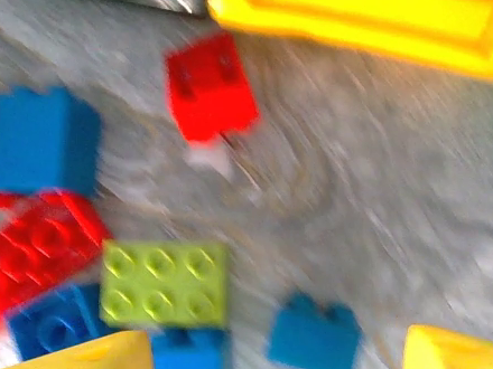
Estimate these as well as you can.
Locate the yellow-green brick and estimate the distance from the camera (cm). (Use none if it's out of view.)
=> x=163, y=282, 17.0 cm
What's the forward offset of the small blue brick near x=313, y=336 from the fingertips along the tool axis? (Use none if it's out of view.)
=> 4.6 cm
